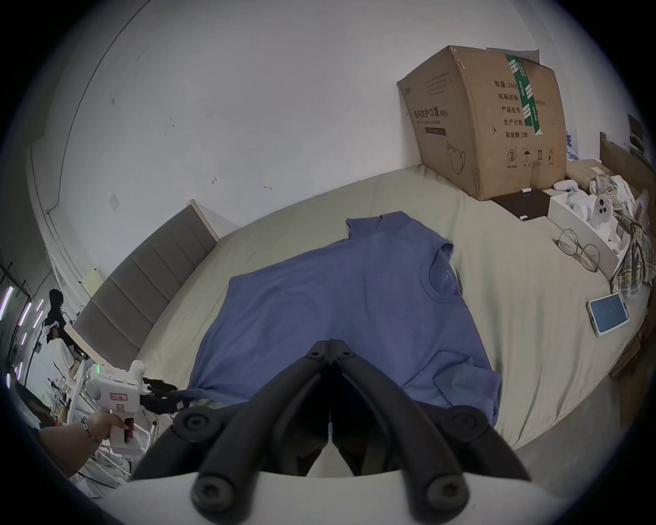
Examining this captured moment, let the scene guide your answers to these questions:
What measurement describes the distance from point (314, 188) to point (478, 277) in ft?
3.292

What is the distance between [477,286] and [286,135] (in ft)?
3.613

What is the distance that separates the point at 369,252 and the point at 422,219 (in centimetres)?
20.4

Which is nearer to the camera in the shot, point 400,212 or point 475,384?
point 475,384

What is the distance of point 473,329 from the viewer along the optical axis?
230 millimetres

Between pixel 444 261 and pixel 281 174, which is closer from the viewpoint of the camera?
pixel 444 261

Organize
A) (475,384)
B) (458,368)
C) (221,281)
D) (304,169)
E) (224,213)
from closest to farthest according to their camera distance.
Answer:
(475,384) < (458,368) < (221,281) < (304,169) < (224,213)

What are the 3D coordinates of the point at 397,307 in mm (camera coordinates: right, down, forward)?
(124, 79, 324)

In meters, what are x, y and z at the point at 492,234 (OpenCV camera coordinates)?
(0.400, -0.069, 0.357)

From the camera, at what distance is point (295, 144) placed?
94.8 centimetres

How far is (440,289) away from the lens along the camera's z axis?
312mm

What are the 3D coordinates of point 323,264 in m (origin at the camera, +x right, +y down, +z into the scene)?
(-0.011, 0.003, 0.505)

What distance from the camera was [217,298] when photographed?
61.5 centimetres

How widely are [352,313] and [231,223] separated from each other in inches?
49.02

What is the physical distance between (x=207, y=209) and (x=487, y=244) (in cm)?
155.9

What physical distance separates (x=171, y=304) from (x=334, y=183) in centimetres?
113.0

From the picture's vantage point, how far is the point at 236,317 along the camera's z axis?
0.468 meters

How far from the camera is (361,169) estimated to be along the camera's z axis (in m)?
1.016

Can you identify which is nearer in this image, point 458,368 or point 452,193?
point 458,368

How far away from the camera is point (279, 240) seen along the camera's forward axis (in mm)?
775

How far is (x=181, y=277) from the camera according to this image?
94.9 centimetres

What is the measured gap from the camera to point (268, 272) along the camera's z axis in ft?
1.912

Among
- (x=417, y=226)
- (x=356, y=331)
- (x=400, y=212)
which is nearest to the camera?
(x=356, y=331)
